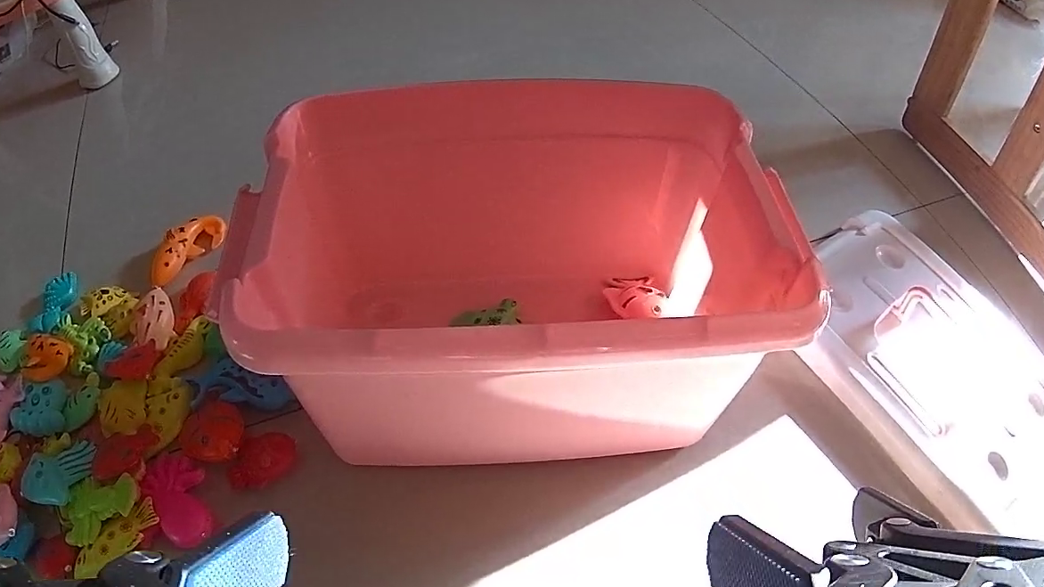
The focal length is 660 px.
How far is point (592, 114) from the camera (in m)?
0.37
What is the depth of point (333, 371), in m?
0.26
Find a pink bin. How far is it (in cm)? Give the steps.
Pixel: (404, 210)
Edges: (512, 81), (530, 460)
Size in the image = sqrt((530 - 512)**2 + (460 - 81)**2) = 379 px
Real size ~ 22.0 cm
Depth = focal length * real size / size in the image = 660 * 22.0 / 379 = 38.3 cm
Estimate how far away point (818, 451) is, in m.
0.40
